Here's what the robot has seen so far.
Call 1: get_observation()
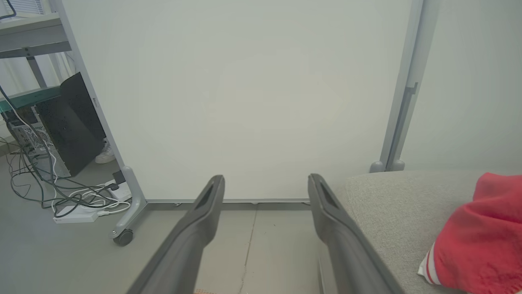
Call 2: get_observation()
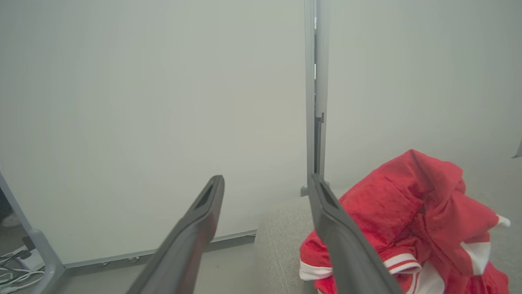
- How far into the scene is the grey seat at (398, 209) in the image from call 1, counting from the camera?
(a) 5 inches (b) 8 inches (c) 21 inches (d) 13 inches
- (d) 13 inches
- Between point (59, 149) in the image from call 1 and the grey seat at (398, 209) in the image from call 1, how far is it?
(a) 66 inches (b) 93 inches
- (a) 66 inches
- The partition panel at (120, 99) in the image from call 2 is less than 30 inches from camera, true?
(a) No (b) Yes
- (b) Yes
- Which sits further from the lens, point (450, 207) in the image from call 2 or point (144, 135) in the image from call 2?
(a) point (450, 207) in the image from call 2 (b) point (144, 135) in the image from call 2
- (b) point (144, 135) in the image from call 2
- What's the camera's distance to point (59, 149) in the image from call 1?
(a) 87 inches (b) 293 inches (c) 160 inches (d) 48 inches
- (d) 48 inches
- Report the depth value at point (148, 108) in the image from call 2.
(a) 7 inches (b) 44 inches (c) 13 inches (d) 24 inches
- (d) 24 inches
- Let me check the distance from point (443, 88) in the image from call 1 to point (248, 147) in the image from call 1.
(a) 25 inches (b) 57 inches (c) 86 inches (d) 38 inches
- (a) 25 inches
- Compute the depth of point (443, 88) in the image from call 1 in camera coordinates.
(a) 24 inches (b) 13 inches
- (a) 24 inches
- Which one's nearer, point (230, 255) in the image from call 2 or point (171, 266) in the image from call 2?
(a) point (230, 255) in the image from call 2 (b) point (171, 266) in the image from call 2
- (b) point (171, 266) in the image from call 2
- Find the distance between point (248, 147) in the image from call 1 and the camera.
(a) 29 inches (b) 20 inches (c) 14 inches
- (a) 29 inches
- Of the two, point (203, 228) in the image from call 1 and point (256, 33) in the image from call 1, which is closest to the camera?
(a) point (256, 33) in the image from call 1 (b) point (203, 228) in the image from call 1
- (b) point (203, 228) in the image from call 1
